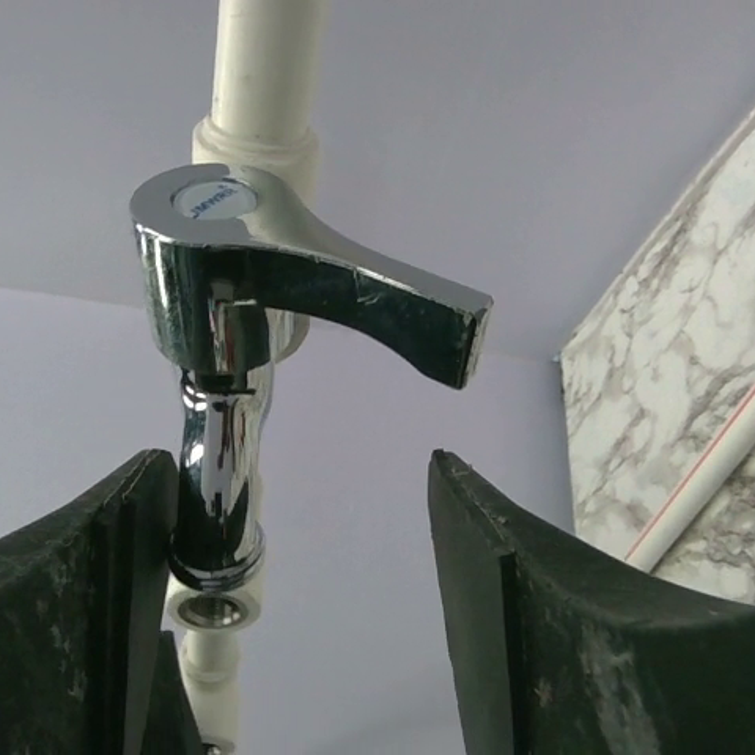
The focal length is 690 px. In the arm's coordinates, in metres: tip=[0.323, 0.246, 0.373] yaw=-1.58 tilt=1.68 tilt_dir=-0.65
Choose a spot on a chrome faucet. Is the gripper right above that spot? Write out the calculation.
Chrome faucet: pixel (230, 315)
Spot straight below the gripper: right of the picture
Gap right in the picture ≈ 0.034 m, ignoring height (the point only appears left of the landing spot because of the viewpoint)
Gap up in the picture ≈ -0.028 m
Picture right, in the arm's axes = (cos(yaw), sin(yaw)) = (cos(-1.58), sin(-1.58)) = (-0.009, -1.000)
Picture up, in the arm's axes = (-sin(yaw), cos(yaw)) = (1.000, -0.009)
Move = gap right × picture right + gap up × picture up = 0.034 × (-0.009, -1.000) + (-0.028) × (1.000, -0.009) = (-0.028, -0.034) m
Goal = tip + move = (0.323, 0.246) + (-0.028, -0.034) = (0.295, 0.212) m
Length of the move = √((-0.028)² + (-0.034)²) = 0.044 m
Lined up (within 0.02 m)? 0.044 ≥ 0.02, so no
